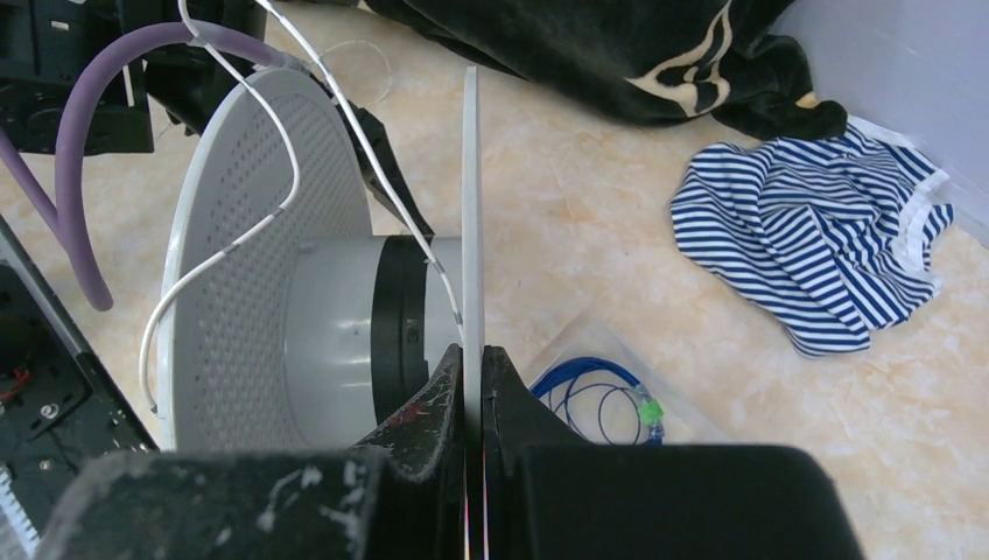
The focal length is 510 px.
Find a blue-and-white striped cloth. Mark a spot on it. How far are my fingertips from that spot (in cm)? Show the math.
Where the fingertips would meet: pixel (481, 353), depth: about 14.9 cm
Blue-and-white striped cloth: pixel (808, 221), depth: about 44.5 cm
Forward = object depth - fingertip depth = 44.5 - 14.9 = 29.6 cm
Right of the fingertips: about 28.3 cm
Down from the fingertips: about -7.6 cm
Distance = sqrt(forward^2 + right^2 + down^2) = sqrt(29.6^2 + 28.3^2 + (-7.6)^2) = 41.7 cm
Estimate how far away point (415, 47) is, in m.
0.603
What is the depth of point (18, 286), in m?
0.543
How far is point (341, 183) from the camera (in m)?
0.198
